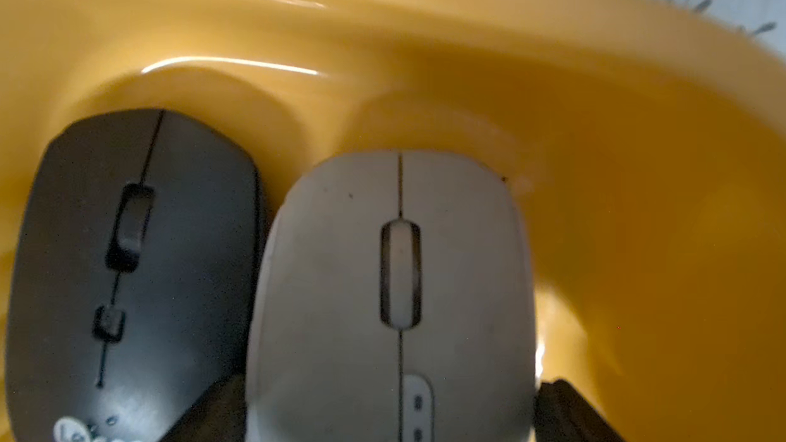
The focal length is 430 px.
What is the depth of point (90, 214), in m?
0.094
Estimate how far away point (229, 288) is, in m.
0.095
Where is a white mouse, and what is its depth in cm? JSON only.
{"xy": [390, 374], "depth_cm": 8.5}
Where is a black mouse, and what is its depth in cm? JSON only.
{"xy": [141, 241], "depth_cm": 9.4}
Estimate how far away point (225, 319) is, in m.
0.095
